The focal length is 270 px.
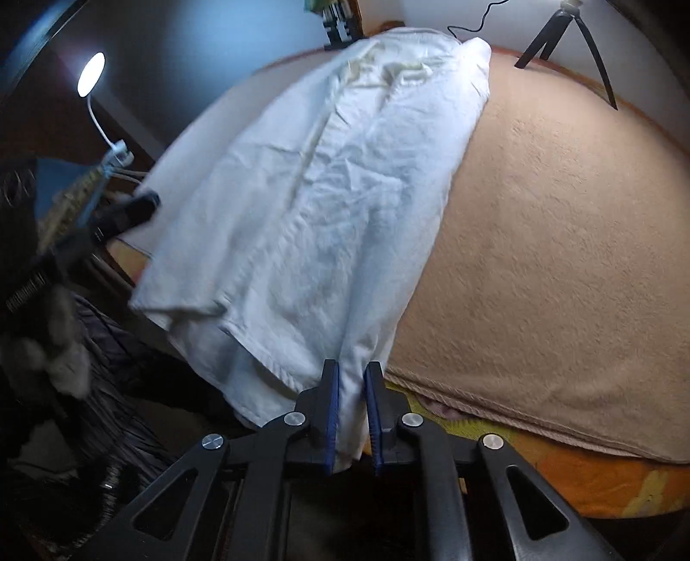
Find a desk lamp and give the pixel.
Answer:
[91,80]

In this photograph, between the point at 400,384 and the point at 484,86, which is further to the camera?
the point at 484,86

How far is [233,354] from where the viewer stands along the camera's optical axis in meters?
0.152

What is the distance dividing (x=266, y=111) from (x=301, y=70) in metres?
0.174

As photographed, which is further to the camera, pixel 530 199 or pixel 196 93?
pixel 196 93

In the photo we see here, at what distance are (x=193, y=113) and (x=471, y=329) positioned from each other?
1259 millimetres

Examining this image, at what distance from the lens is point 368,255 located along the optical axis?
0.149 metres

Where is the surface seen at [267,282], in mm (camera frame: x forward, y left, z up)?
(161, 50, 9)

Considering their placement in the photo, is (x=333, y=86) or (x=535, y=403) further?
(x=333, y=86)

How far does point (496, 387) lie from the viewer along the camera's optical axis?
12.3cm

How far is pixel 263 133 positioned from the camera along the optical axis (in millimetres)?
222

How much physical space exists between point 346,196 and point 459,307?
102mm

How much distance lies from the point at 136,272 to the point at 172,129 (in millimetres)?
1240

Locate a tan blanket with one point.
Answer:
[560,241]

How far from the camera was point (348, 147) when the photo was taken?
0.191 m

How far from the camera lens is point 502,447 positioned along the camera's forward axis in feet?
0.198

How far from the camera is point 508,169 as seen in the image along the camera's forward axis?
0.158 m

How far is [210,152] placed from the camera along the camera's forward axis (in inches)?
11.09

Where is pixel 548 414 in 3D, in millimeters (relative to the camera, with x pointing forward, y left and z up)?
(111, -118, -69)
